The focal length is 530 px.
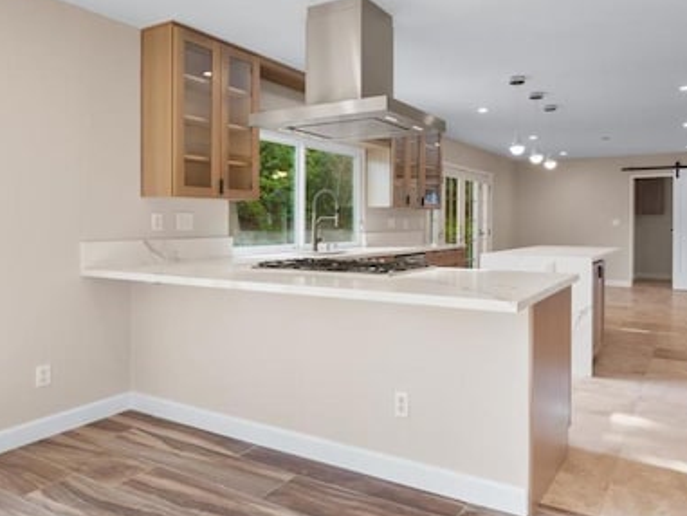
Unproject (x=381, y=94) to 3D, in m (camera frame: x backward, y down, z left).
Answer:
(-2.81, -0.88, -0.21)

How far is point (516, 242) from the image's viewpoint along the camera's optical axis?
9.92 meters

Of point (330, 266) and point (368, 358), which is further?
point (330, 266)

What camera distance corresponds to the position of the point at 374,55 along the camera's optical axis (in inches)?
108

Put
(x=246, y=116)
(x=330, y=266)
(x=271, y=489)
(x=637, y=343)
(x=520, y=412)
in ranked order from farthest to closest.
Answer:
(x=637, y=343) → (x=246, y=116) → (x=330, y=266) → (x=271, y=489) → (x=520, y=412)

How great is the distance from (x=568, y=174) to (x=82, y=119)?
844 cm

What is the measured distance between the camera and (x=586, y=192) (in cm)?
917

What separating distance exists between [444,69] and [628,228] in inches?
261

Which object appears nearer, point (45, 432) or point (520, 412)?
point (520, 412)

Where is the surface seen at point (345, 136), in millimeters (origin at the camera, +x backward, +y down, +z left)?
(-3387, -785, -27)

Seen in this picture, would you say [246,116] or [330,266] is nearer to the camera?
[330,266]

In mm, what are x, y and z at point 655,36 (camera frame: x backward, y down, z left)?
(-2954, -1375, -1939)

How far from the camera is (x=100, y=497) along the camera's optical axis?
2506 mm

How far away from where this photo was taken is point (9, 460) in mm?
2922

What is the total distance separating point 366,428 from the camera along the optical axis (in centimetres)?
254

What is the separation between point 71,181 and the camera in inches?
124

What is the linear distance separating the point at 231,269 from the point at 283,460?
994 mm

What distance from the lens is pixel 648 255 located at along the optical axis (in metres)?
9.77

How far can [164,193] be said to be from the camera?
337 cm

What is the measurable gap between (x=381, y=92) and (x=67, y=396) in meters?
2.42

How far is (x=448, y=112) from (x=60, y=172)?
3.66 metres

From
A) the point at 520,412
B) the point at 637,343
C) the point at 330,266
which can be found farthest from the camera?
the point at 637,343

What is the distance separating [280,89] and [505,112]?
2435 mm
